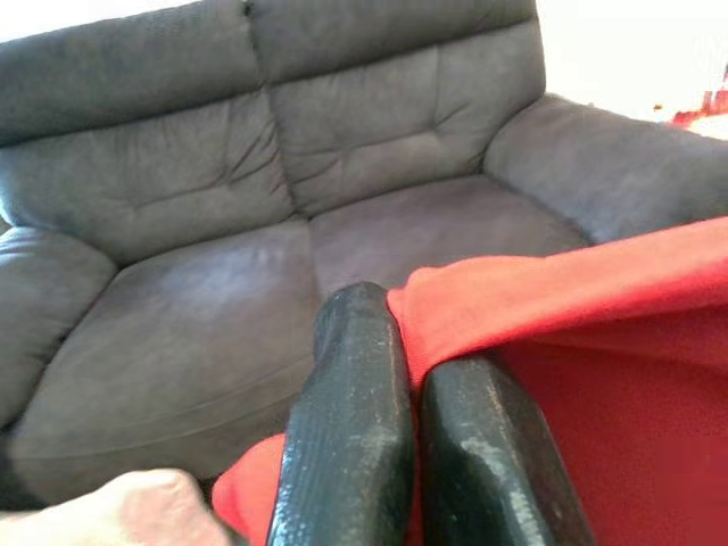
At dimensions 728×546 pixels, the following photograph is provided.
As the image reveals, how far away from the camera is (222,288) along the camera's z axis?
802mm

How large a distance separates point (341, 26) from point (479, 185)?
43.2 centimetres

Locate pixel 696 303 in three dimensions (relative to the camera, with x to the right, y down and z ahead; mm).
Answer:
(47, 5, 66)

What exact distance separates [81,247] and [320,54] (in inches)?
25.33

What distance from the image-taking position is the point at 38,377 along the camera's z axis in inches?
27.48

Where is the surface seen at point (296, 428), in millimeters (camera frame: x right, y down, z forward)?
(-9, 20, 57)

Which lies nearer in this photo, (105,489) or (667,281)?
(667,281)

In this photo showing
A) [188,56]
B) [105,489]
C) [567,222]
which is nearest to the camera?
[105,489]

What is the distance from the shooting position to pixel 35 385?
691mm

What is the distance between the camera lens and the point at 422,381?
6.5 centimetres

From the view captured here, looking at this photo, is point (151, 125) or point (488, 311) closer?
point (488, 311)

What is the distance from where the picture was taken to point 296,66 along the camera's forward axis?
3.230ft

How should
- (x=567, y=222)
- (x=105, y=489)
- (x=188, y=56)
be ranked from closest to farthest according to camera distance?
(x=105, y=489), (x=567, y=222), (x=188, y=56)

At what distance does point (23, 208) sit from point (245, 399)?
0.706 meters

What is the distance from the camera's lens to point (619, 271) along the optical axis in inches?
2.75

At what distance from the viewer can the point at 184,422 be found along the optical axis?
66.3 cm

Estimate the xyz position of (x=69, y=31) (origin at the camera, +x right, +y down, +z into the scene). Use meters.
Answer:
(-0.592, -0.470, 0.914)

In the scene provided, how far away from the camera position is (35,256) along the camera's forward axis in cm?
88.8

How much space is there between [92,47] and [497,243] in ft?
2.853

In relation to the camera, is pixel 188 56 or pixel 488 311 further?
pixel 188 56

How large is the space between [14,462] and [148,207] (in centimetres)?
52.8

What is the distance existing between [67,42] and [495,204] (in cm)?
89.4

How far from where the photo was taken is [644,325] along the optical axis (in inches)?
2.75
